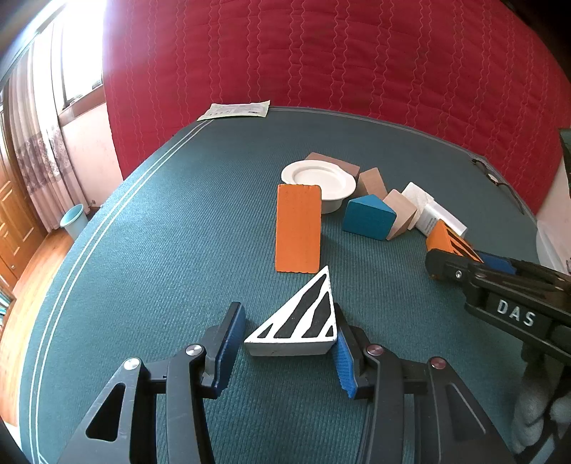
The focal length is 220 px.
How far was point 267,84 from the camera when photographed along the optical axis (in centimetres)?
41.2

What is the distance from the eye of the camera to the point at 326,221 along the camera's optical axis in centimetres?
18.3

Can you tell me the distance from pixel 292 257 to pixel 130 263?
131mm

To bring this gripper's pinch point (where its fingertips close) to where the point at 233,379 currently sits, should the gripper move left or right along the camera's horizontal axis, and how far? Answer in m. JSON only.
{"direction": "left", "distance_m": 0.028}

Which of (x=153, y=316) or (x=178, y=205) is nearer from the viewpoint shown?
(x=153, y=316)

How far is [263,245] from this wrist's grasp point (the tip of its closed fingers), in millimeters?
54

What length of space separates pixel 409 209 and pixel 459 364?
0.13 m

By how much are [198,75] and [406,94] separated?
20.39 inches

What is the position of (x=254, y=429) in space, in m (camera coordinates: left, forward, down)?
(0.017, 0.083, 0.089)

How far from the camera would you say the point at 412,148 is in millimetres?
327

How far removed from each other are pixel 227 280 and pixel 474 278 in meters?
0.16

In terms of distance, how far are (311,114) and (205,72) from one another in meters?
0.30

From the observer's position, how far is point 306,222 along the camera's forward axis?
0.14m

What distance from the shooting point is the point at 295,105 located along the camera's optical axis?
445mm

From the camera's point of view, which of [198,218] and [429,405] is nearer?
[429,405]

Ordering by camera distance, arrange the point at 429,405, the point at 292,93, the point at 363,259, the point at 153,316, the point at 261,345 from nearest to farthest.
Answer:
the point at 429,405 < the point at 261,345 < the point at 153,316 < the point at 363,259 < the point at 292,93

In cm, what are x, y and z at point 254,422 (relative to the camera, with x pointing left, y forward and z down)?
(1.7, 8.6, 8.6)

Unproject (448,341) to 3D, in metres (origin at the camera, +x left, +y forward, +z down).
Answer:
(-0.111, 0.113, 0.062)

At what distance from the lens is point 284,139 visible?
299 mm

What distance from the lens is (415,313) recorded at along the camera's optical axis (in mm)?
129

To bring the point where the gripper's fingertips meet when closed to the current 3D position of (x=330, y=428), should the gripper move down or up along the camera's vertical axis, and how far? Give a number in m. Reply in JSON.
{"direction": "down", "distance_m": 0.056}

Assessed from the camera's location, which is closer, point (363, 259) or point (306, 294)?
point (306, 294)

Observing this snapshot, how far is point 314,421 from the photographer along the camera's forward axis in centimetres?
8.7

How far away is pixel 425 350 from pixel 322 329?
8.1 cm

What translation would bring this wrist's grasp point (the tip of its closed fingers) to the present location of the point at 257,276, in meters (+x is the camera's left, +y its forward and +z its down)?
(0.020, 0.014, -0.018)

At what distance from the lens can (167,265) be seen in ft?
0.48

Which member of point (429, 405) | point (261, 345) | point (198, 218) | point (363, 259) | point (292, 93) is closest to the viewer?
point (429, 405)
